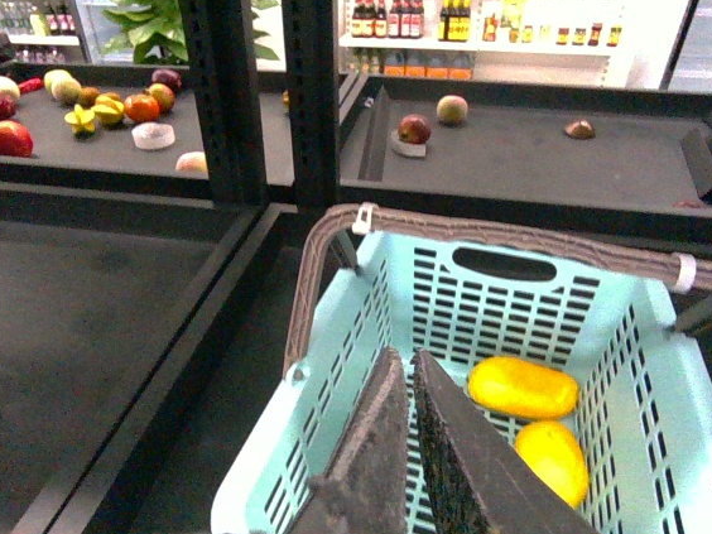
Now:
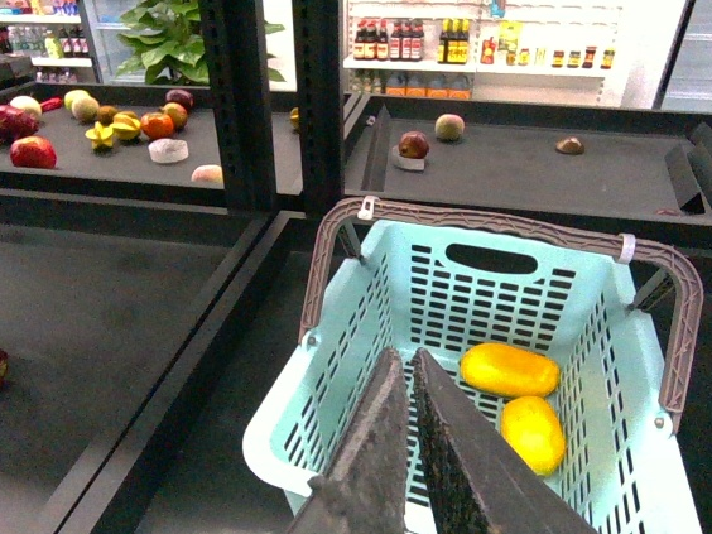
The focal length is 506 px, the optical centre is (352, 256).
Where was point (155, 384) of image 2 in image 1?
[126, 408]
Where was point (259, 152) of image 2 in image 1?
[246, 139]
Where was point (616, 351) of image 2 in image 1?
[654, 381]
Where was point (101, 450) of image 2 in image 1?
[61, 490]
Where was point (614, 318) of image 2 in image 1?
[649, 340]
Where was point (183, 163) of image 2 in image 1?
[168, 149]
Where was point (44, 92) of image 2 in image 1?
[21, 73]
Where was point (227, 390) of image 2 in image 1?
[210, 410]
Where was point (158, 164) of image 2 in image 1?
[142, 151]
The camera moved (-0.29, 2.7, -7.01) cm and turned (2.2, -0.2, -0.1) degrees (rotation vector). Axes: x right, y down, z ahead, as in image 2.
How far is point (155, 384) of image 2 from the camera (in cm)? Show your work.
Same point in image 1: (126, 408)
Lens distortion: small
Without the rotation = (126, 408) rotated by (-2.2, 0.2, 0.1) degrees = (125, 429)
Shift in y = 429 - 384 = 45 px
Pixels from centre = 429 - 256 = 173 px
Depth = (focal length * move down - pixels from centre * move ahead) / shift = (506 * 2.7 - 173 * (-7.01)) / 45 = (1366.2 - (-1212.73)) / 45 = 2578.93 / 45 = 57.3 cm
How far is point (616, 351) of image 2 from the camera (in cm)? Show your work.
Same point in image 1: (654, 381)
Lens distortion: small
Without the rotation = (654, 381) rotated by (-2.2, 0.2, 0.1) degrees = (659, 403)
Shift in y = 403 - 351 = 52 px
Pixels from centre = 403 - 256 = 147 px
Depth = (focal length * move down - pixels from centre * move ahead) / shift = (506 * 2.7 - 147 * (-7.01)) / 52 = (1366.2 - (-1030.47)) / 52 = 2396.67 / 52 = 46.1 cm
